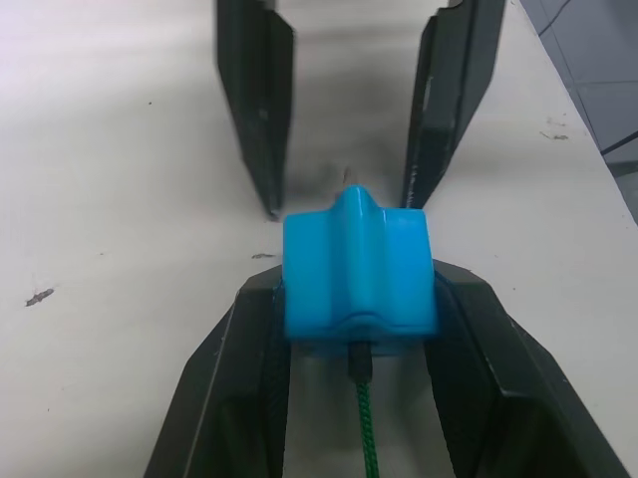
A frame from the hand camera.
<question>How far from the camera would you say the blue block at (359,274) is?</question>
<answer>Around 2.9 inches.</answer>
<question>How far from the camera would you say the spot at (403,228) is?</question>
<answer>Around 3.3 inches.</answer>
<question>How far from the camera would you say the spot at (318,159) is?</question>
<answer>Around 4.8 inches.</answer>
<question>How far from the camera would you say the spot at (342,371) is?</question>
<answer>Around 3.7 inches.</answer>
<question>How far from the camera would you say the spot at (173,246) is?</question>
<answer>Around 4.4 inches.</answer>
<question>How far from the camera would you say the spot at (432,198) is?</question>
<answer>Around 4.5 inches.</answer>
